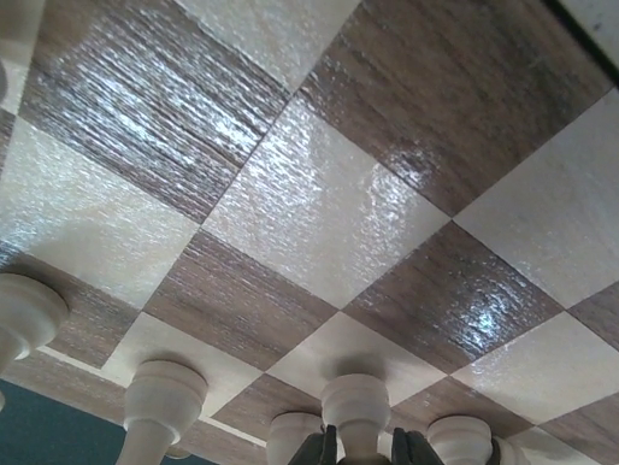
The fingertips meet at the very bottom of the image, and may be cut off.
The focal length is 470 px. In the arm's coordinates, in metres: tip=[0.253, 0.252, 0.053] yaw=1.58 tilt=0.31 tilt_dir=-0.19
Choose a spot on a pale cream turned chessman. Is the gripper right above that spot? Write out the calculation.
Pale cream turned chessman: pixel (17, 313)
Spot straight below the gripper: (365, 454)
Gap right in the image ≈ -0.069 m
Gap up in the image ≈ 0.025 m
Image right, in the arm's axes = (cos(yaw), sin(yaw)) = (cos(1.58), sin(1.58)) = (-0.009, 1.000)
Image up, in the arm's axes = (-sin(yaw), cos(yaw)) = (-1.000, -0.009)
Move = gap right · image right + gap up · image up = -0.069 · (-0.009, 1.000) + 0.025 · (-1.000, -0.009) = (-0.024, -0.069) m
Goal = tip + move = (0.253, 0.252) + (-0.024, -0.069) = (0.229, 0.183) m
Length of the move = √((-0.024)² + (-0.069)²) = 0.073 m
Lined up (within 0.02 m)? 0.073 ≥ 0.02, so no
